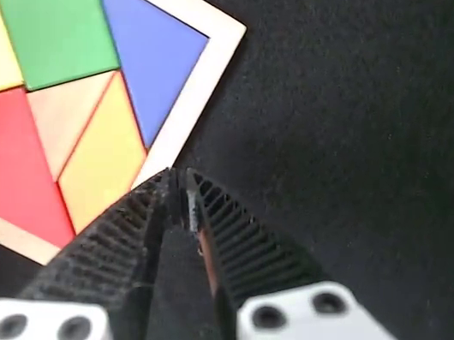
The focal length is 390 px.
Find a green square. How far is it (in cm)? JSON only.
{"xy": [56, 22], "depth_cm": 15.4}
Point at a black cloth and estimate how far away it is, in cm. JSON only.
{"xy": [343, 122], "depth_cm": 16.5}
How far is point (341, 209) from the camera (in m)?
0.17
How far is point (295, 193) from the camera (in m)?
0.17
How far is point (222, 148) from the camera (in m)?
0.16
